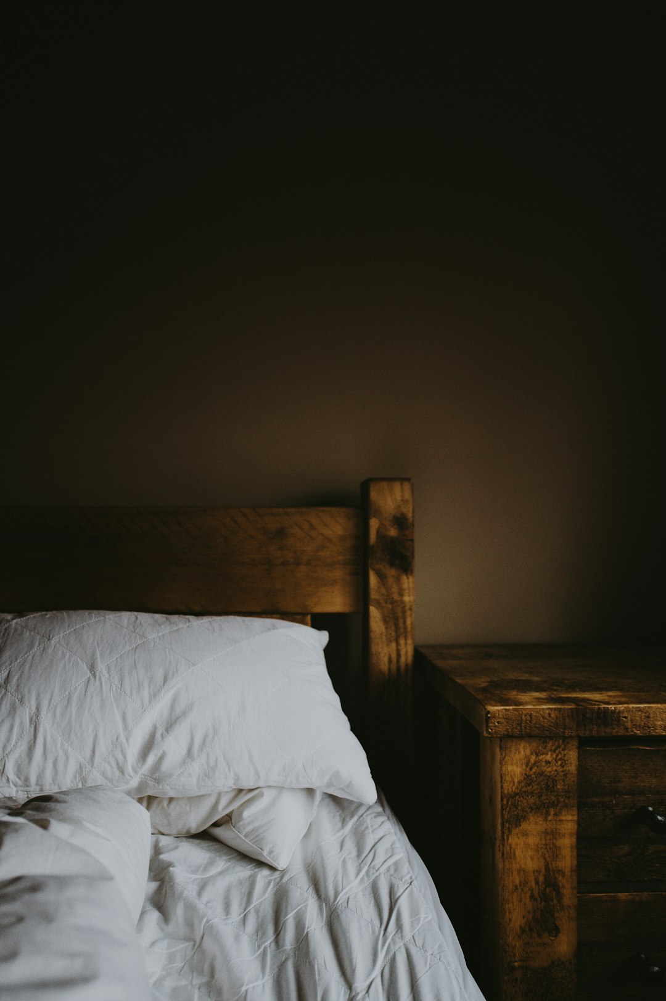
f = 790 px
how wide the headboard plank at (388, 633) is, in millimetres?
Around 94 mm
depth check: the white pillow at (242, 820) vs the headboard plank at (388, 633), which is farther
The headboard plank
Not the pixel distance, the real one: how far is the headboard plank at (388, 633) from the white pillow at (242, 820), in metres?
Around 0.50 m
